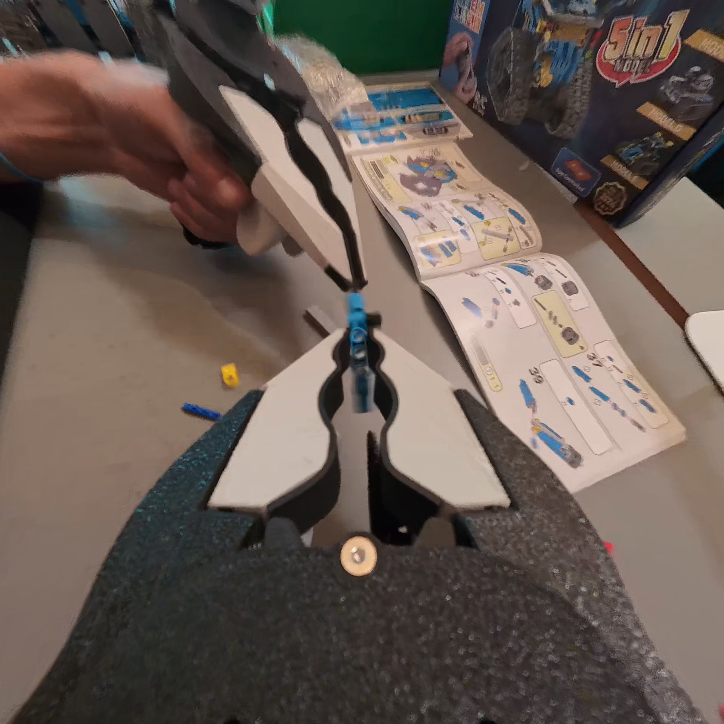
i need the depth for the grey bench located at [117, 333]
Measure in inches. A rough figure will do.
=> Looks like 9 in.
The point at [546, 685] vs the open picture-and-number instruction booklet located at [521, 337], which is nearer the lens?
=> The point at [546, 685] is nearer.
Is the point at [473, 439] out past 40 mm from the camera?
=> yep
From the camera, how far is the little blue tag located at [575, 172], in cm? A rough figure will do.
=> Looks like 32 cm.
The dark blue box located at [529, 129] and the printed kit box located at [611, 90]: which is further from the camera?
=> The dark blue box, it's more distant.
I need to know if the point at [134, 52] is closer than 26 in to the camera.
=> yep
